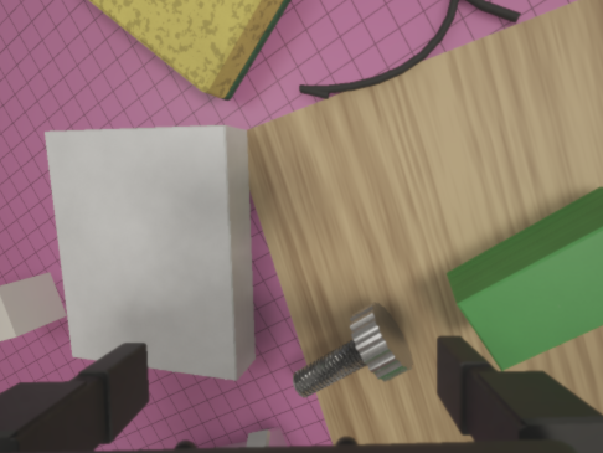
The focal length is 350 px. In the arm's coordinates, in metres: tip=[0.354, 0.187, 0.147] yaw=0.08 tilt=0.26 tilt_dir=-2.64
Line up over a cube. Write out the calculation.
Cube: pixel (14, 308)
Going straight down, the gripper lands at: (336, 296)
Offset right in the image ≈ -0.214 m
Offset up in the image ≈ -0.013 m
Image right, in the arm's axes = (cos(yaw), sin(yaw)) = (cos(0.08), sin(0.08)) = (0.997, 0.080)
Image up, in the arm's axes = (-sin(yaw), cos(yaw)) = (-0.080, 0.997)
Move = offset right * image right + offset up * image up = -0.214 * (0.997, 0.080) + (-0.013) * (-0.080, 0.997) = (-0.212, -0.030) m
Target = tip + move = (0.354, 0.187) + (-0.212, -0.030) = (0.142, 0.157) m
Distance to move = sqrt((-0.212)^2 + (-0.030)^2) = 0.214 m
Already lined up (within 0.02 m)? 0.214 >= 0.02, so no
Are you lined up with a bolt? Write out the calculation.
Bolt: pixel (372, 345)
Going straight down, the gripper lands at: (336, 296)
Offset right in the image ≈ 0.025 m
Offset up in the image ≈ -0.011 m
Image right, in the arm's axes = (cos(yaw), sin(yaw)) = (cos(0.08), sin(0.08)) = (0.997, 0.080)
Image up, in the arm's axes = (-sin(yaw), cos(yaw)) = (-0.080, 0.997)
Move = offset right * image right + offset up * image up = 0.025 * (0.997, 0.080) + (-0.011) * (-0.080, 0.997) = (0.026, -0.009) m
Target = tip + move = (0.354, 0.187) + (0.026, -0.009) = (0.380, 0.178) m
Distance to move = sqrt(0.026^2 + (-0.009)^2) = 0.028 m
Lined up (within 0.02 m)? 0.028 >= 0.02, so no
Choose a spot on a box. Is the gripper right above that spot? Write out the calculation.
Box: pixel (156, 243)
Going straight down, the gripper lands at: (336, 296)
Offset right in the image ≈ -0.101 m
Offset up in the image ≈ 0.034 m
Image right, in the arm's axes = (cos(yaw), sin(yaw)) = (cos(0.08), sin(0.08)) = (0.997, 0.080)
Image up, in the arm's axes = (-sin(yaw), cos(yaw)) = (-0.080, 0.997)
Move = offset right * image right + offset up * image up = -0.101 * (0.997, 0.080) + 0.034 * (-0.080, 0.997) = (-0.103, 0.026) m
Target = tip + move = (0.354, 0.187) + (-0.103, 0.026) = (0.251, 0.213) m
Distance to move = sqrt((-0.103)^2 + 0.026^2) = 0.106 m
Lined up (within 0.02 m)? 0.106 >= 0.02, so no
